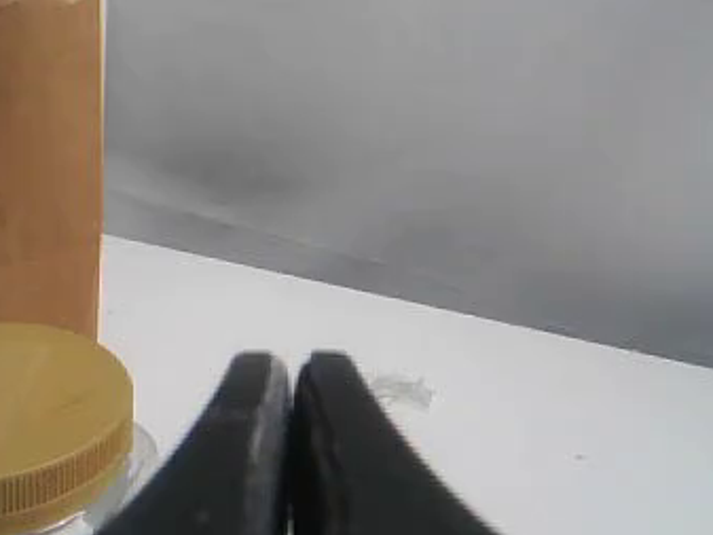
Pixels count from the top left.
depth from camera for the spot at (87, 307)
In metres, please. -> 0.523 metres
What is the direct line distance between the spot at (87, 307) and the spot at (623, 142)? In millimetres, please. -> 461 millimetres
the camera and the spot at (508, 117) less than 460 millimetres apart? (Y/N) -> N
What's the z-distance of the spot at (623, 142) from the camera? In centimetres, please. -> 81.3 centimetres
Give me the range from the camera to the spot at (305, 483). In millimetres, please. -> 101 millimetres
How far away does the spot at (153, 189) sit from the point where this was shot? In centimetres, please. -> 98.8 centimetres
